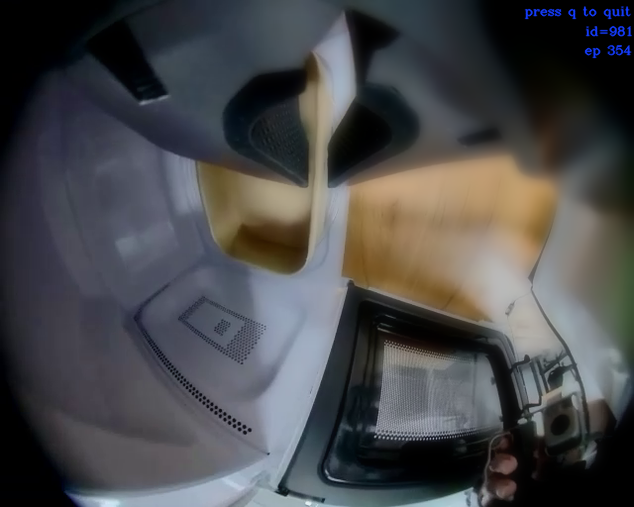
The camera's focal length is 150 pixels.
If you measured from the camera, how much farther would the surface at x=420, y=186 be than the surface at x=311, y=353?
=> roughly 0.9 in
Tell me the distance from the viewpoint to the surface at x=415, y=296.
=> roughly 8.3 in
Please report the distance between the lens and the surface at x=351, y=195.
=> roughly 7.0 in
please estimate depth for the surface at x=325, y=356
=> roughly 4.9 in
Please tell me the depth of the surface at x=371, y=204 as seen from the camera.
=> roughly 7.0 in
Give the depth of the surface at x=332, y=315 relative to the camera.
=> roughly 6.4 in
